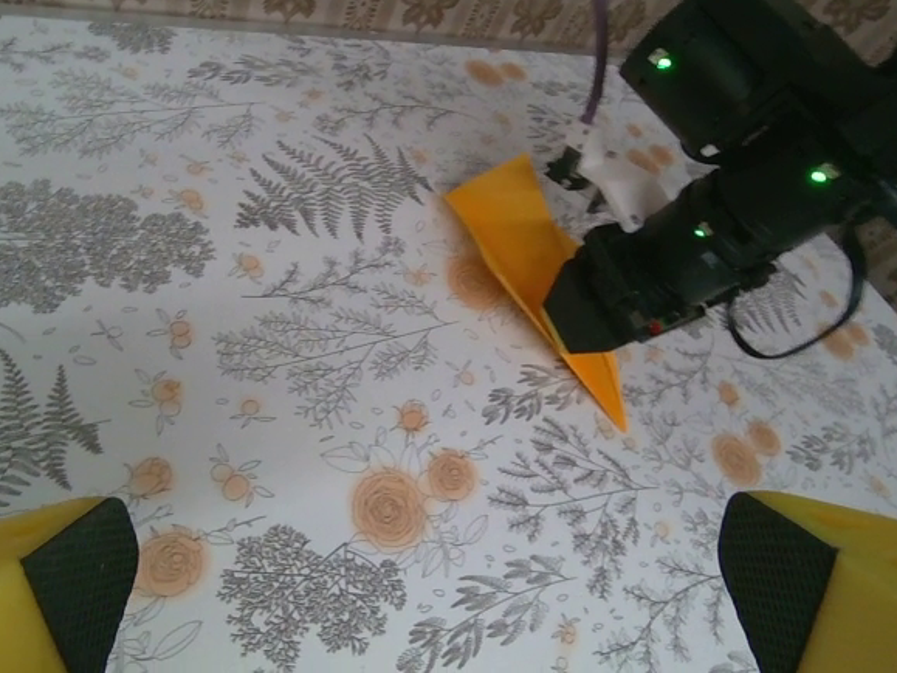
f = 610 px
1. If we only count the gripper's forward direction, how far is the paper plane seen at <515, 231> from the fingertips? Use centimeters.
35.5cm.
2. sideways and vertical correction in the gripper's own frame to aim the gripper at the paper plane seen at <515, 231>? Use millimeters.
Right 71mm and down 77mm.
